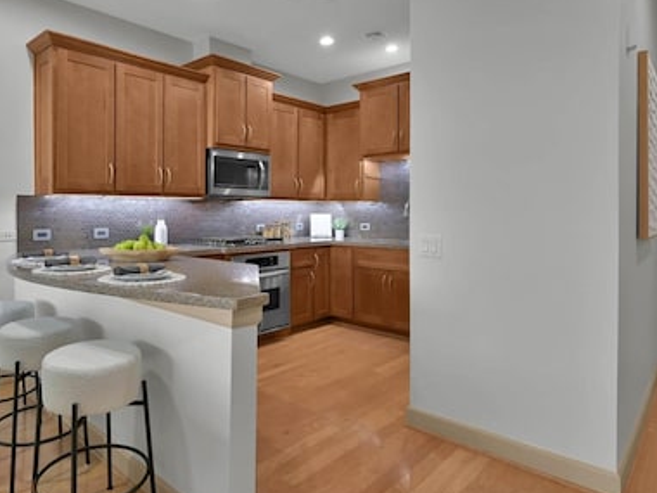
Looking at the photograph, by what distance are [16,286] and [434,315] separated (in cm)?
269

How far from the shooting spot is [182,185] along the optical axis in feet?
12.7

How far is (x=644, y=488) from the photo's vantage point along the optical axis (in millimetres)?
2334

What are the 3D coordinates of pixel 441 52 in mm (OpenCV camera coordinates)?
(584, -1043, 2531)

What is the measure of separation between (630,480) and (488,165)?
61.1 inches

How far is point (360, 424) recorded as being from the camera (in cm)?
276

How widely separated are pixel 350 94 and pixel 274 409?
407 cm

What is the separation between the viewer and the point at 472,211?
8.18ft

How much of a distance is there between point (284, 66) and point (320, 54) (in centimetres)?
56

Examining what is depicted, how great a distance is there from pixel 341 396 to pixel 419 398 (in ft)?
1.96

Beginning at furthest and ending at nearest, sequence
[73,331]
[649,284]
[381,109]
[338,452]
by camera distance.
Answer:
[381,109] > [649,284] > [338,452] > [73,331]

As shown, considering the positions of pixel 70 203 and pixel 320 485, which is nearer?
pixel 320 485

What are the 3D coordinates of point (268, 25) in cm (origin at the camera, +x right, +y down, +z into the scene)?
(-54, -195, 386)

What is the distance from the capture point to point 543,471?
93.2 inches

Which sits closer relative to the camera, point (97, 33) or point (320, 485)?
point (320, 485)

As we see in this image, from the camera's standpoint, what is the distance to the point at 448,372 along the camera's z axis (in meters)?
2.63

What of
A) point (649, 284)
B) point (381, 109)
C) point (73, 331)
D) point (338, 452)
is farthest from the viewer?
point (381, 109)

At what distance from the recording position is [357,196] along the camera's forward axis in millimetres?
5292

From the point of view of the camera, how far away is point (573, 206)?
88.4 inches

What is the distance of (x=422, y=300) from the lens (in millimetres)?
2701

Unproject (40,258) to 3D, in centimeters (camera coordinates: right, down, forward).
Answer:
(-188, 8, 270)

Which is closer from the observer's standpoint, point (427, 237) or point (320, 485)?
point (320, 485)

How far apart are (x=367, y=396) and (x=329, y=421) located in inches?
18.5
